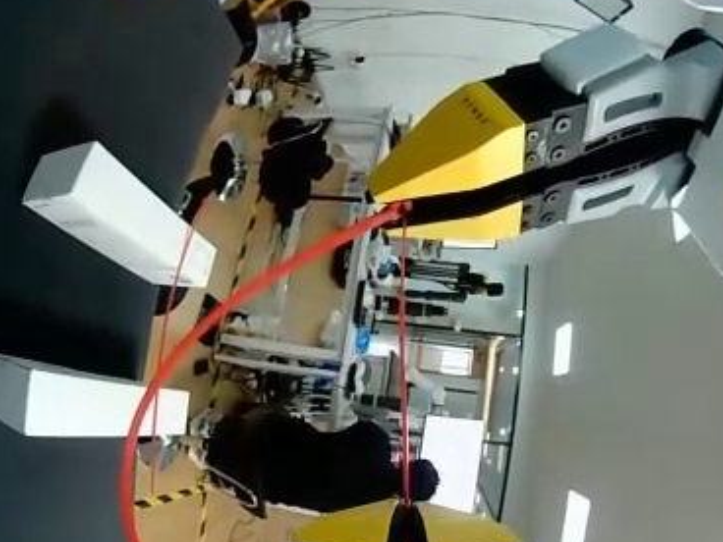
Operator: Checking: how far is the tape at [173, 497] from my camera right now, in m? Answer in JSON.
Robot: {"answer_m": 1.69}
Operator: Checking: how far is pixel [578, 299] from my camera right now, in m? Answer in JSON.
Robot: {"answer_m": 4.17}
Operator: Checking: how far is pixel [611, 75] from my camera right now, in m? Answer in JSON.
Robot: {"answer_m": 0.10}
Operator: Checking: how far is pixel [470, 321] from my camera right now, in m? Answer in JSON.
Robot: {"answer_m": 5.49}
